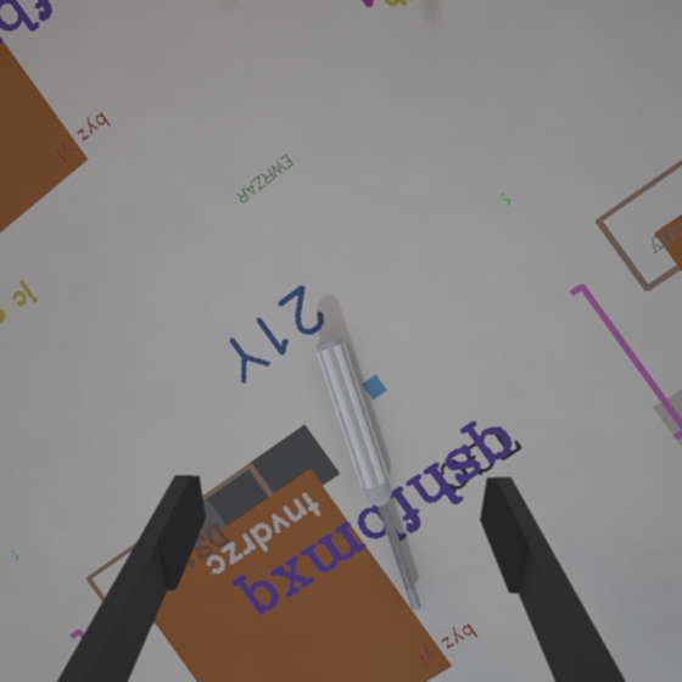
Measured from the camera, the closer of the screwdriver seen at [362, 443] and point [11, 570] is the screwdriver seen at [362, 443].
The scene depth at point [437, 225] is 18.0 centimetres.
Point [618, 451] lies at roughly 17.9 centimetres from the camera.
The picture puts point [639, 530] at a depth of 18.0 centimetres.
